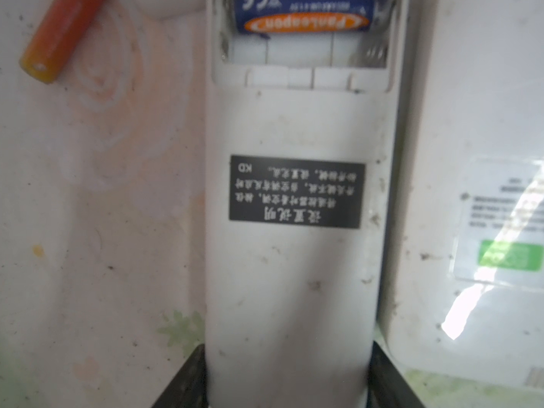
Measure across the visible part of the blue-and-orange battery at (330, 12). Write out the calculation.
Physical size ≈ 4.2 cm
Opposite edges: (232, 12), (388, 12)
Size in pixels = 388 − 232 = 156 px
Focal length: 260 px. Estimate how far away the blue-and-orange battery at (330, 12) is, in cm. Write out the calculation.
Depth = focal length × physical size ÷ size in pixels = 260 × 4.2 ÷ 156 = 7.0 cm
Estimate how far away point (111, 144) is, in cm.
10.4
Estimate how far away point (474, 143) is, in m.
0.07
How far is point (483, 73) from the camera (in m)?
0.06
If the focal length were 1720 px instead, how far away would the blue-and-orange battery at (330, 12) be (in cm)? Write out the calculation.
Depth = focal length × physical size ÷ size in pixels = 1720 × 4.2 ÷ 156 = 46.3 cm
